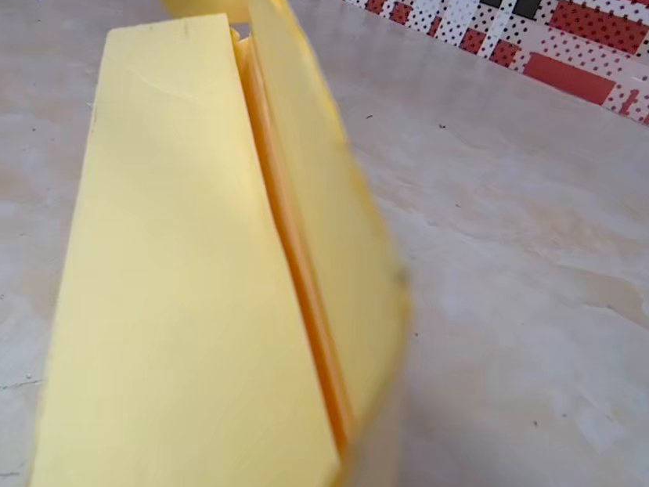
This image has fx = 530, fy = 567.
[INFO] the spot at column 575, row 109 depth: 44.2 cm
[INFO] the spot at column 142, row 315 camera distance: 8.2 cm
[INFO] the spot at column 93, row 326 depth: 7.9 cm
[INFO] the spot at column 408, row 246/the spot at column 120, row 122 farther from lens: the spot at column 408, row 246
[INFO] farther of the spot at column 534, row 219 and the spot at column 608, row 37: the spot at column 608, row 37
[INFO] measured distance the spot at column 120, row 122 to the spot at column 408, row 246: 18.4 cm
